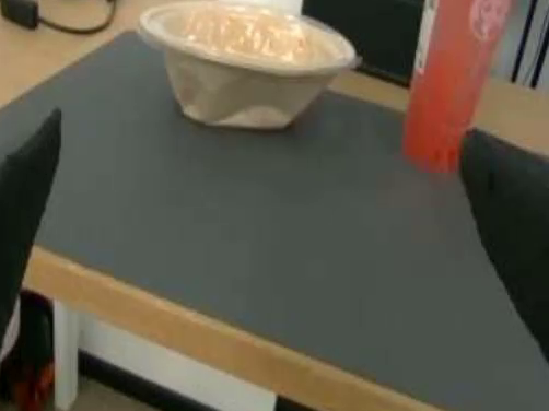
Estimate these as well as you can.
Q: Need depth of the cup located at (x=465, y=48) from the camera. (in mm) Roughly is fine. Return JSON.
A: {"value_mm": 483}
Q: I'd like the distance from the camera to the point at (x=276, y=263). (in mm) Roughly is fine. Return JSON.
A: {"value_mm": 361}
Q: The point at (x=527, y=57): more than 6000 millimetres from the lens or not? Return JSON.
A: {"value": false}
